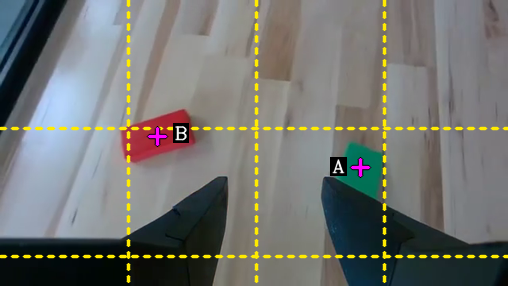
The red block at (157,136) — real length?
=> 6.3 centimetres
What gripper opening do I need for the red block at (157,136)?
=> 3.2 centimetres
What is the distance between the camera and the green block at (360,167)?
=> 20.4 centimetres
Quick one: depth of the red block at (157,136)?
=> 22.3 centimetres
